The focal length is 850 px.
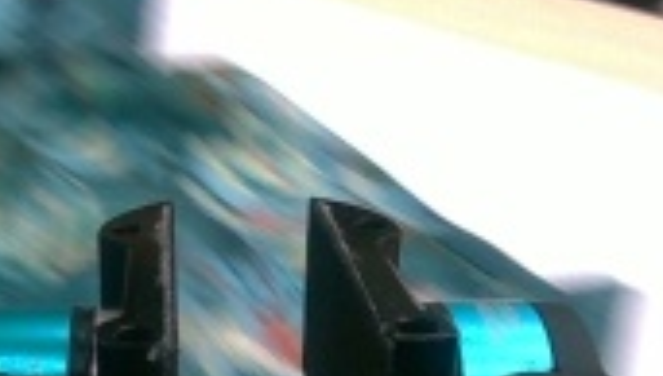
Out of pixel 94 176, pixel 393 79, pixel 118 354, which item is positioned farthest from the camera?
pixel 393 79

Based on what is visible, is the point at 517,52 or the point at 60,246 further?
the point at 517,52

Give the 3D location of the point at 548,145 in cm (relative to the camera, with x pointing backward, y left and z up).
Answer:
(-25.6, -5.9, 1.1)

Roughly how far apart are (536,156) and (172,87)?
0.103 metres

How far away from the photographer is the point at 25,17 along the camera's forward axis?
0.726ft

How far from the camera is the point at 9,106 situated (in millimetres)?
213

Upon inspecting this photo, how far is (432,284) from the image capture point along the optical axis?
0.652 ft

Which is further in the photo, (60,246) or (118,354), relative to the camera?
(60,246)

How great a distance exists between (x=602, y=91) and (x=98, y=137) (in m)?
0.155

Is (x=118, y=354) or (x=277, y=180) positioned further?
(x=277, y=180)

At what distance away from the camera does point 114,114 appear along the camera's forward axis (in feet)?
0.710

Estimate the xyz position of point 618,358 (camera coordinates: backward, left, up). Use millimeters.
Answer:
(-204, -63, -39)

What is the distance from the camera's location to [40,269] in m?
0.183

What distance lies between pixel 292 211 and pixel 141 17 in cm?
7.3

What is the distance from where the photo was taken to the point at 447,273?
0.202 metres

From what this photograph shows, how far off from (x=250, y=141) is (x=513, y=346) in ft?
0.466

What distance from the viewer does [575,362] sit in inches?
3.39

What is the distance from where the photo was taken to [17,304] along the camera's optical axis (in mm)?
174

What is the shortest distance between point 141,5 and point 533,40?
14.3 cm

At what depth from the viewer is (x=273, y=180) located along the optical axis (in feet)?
0.707

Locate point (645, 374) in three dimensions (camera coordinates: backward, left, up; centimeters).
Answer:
(-20.3, -6.9, -4.3)

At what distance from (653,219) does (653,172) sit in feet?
0.064

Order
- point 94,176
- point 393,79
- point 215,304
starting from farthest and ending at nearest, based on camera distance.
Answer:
1. point 393,79
2. point 94,176
3. point 215,304
